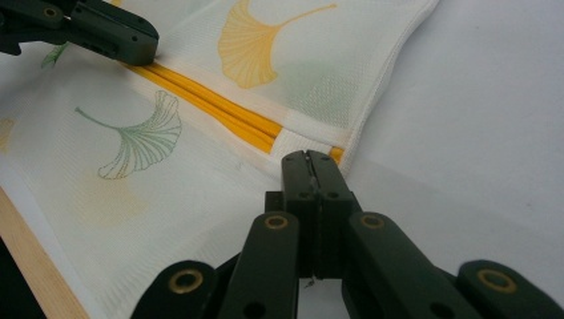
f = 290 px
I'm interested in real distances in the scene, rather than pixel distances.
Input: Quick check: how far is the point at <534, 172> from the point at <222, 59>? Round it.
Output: About 13 cm apart.
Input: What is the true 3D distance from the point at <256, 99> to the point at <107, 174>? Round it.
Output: About 9 cm, straight-line.
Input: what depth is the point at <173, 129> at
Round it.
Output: The camera is 14 cm from the point at <173, 129>.
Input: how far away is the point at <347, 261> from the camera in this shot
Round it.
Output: Depth: 7 cm.
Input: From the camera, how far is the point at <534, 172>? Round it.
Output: It's about 9 cm away.
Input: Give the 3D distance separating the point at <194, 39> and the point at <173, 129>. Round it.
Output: Looks like 6 cm.
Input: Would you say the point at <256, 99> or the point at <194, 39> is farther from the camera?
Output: The point at <194, 39>, it's more distant.
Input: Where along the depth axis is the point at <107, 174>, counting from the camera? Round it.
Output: 15 cm.
